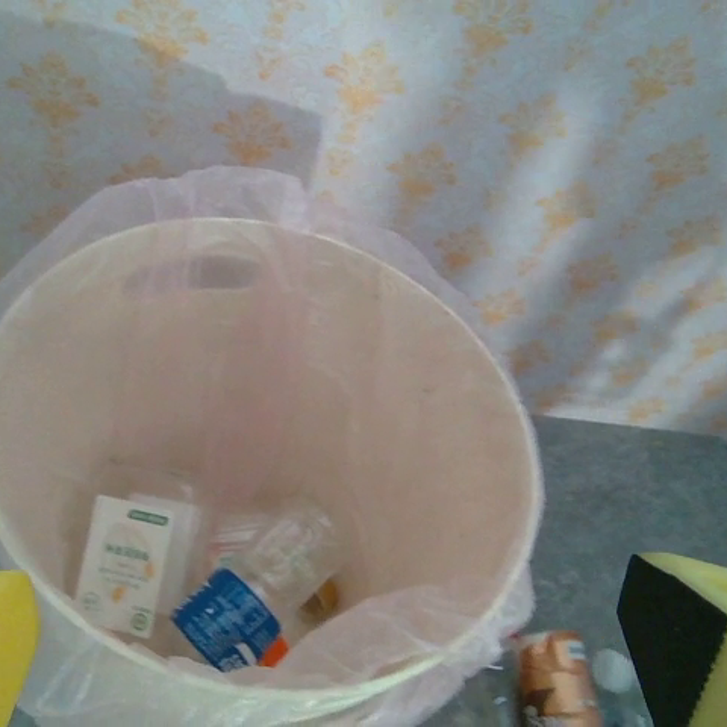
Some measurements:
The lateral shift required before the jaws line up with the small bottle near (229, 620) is 5.9 cm left.
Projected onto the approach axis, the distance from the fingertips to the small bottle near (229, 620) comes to 19.3 cm.
